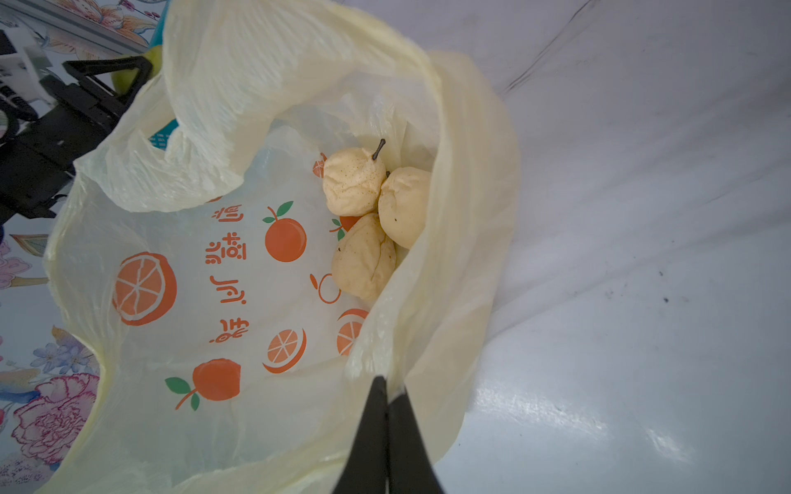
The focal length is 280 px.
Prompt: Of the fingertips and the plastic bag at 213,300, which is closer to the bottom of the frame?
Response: the fingertips

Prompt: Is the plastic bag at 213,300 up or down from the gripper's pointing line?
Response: down

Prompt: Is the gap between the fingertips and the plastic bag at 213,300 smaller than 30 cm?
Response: yes

